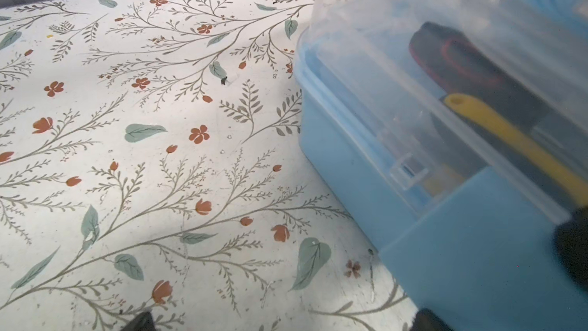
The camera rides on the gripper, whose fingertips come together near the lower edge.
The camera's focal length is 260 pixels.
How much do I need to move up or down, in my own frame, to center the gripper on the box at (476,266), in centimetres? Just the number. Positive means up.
+2.8
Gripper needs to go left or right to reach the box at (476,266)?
right
